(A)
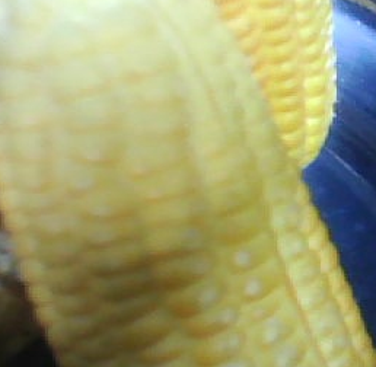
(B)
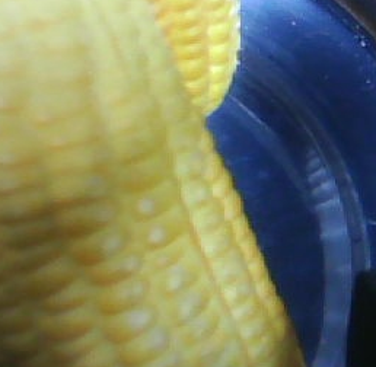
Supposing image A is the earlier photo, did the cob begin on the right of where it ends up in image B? yes
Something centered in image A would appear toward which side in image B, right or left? left
